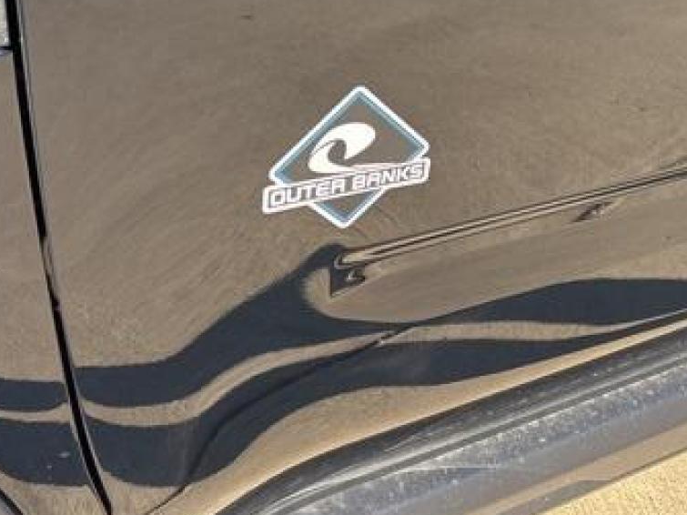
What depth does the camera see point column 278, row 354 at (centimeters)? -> About 101.0 cm.
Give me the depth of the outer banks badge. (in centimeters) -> About 97.8 cm.
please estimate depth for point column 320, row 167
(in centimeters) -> About 96.9 cm.
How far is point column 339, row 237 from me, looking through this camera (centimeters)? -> About 99.9 cm.
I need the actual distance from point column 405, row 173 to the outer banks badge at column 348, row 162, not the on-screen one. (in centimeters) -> About 4.6 cm.
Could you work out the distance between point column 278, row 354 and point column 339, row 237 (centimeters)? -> About 8.7 cm.
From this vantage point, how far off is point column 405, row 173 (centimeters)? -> About 100.6 cm.
